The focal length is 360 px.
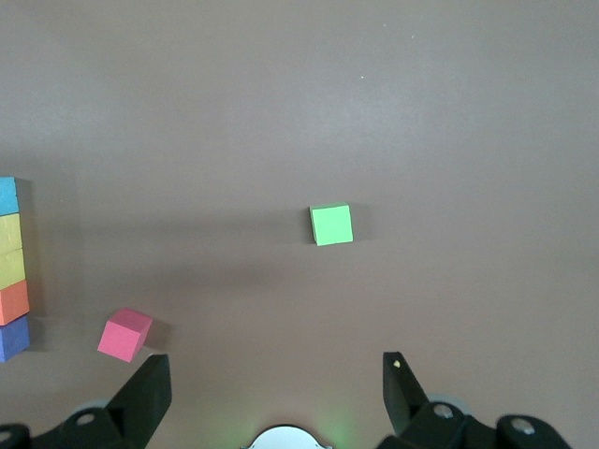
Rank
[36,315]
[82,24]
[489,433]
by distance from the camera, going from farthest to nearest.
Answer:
[36,315] > [82,24] > [489,433]

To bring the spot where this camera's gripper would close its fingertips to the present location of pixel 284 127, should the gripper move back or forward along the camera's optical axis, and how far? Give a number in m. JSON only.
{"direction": "forward", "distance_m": 0.446}

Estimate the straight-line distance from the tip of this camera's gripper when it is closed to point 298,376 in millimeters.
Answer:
578

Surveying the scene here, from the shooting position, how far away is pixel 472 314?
0.672 metres

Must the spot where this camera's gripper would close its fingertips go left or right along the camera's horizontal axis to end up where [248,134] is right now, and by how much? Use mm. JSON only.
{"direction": "left", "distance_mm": 79}

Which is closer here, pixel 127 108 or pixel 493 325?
pixel 127 108

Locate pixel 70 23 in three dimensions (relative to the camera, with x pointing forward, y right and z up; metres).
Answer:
(0.578, -0.372, 0.326)

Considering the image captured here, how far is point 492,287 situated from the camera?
663 millimetres

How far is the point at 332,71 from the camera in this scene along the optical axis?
0.594 m

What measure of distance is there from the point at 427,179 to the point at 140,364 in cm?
63.3

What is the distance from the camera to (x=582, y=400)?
2.312ft

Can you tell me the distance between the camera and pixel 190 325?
2.215 ft

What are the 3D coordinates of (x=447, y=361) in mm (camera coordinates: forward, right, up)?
(689, 280, -260)

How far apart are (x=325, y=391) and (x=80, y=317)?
0.485 m

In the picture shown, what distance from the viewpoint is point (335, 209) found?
576 millimetres

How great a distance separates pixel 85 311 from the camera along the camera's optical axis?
669 mm

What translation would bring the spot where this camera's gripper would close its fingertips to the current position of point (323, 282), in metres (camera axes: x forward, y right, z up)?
(0.497, 0.050, -0.042)

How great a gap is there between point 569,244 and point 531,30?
0.375 m

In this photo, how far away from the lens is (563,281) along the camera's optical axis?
661 mm

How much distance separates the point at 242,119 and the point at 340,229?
0.246 meters

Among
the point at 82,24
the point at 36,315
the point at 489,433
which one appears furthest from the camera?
the point at 36,315

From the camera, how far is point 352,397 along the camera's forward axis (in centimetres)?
70.2

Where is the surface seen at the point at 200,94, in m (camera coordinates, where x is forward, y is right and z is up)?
(0.599, -0.168, 0.219)

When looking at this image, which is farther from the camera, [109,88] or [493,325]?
[493,325]

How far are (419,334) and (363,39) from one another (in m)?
0.530

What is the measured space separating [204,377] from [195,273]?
0.687 feet

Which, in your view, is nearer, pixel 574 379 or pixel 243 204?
pixel 243 204
